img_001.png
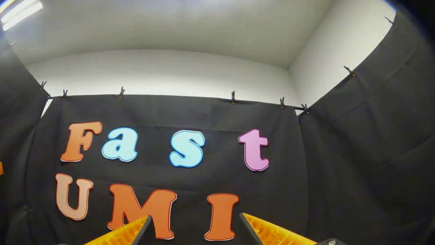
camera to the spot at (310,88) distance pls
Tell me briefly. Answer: Approximately 175.4cm.
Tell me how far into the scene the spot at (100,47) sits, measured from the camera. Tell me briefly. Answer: I'd say 157.8cm.
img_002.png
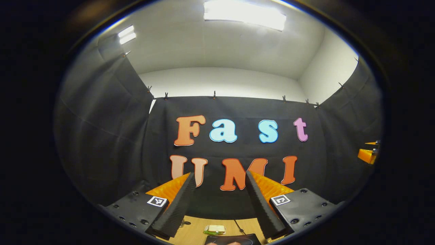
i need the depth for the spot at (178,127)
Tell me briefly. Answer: Somewhere near 83.6cm.
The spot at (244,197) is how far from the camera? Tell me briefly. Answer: Close to 58.8cm.
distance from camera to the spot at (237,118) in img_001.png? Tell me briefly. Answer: Maybe 89.2cm.
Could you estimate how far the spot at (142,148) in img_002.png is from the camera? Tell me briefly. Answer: I'd estimate 73.6cm.
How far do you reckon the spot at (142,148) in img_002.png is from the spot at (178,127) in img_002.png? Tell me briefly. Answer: Best guess: 39.2cm.
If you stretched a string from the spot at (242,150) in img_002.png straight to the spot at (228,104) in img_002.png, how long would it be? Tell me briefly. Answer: Just about 44.3cm.
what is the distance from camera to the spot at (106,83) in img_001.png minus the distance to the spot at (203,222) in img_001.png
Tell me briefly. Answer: Roughly 83.7cm.
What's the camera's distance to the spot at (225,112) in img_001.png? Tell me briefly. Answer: Approximately 90.0cm.
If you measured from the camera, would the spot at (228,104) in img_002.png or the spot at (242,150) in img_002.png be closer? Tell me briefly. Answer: The spot at (242,150) in img_002.png is closer.
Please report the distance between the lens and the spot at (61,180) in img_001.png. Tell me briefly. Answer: The spot at (61,180) in img_001.png sits about 50.1cm away.
